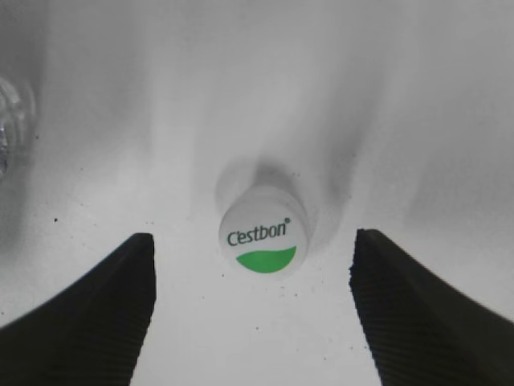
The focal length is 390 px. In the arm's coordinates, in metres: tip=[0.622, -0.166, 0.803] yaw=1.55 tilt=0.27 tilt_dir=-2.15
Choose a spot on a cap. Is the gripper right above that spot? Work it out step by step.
Cap: at (263, 233)
Going straight down, the gripper lands at: (261, 247)
Error right in the image: about 0.000 m
Error up in the image: about 0.005 m
Image right, in the arm's axes = (cos(yaw), sin(yaw)) = (cos(1.55), sin(1.55)) = (0.021, 1.000)
Image up, in the arm's axes = (-sin(yaw), cos(yaw)) = (-1.000, 0.021)
Move = error right * image right + error up * image up = 0.000 * (0.021, 1.000) + 0.005 * (-1.000, 0.021) = (-0.005, 0.000) m
Goal = tip + move = (0.622, -0.166) + (-0.005, 0.000) = (0.617, -0.166) m
Distance to move = sqrt((-0.005)^2 + 0.000^2) = 0.005 m
Lined up (within 0.02 m)? 0.005 < 0.02, so yes
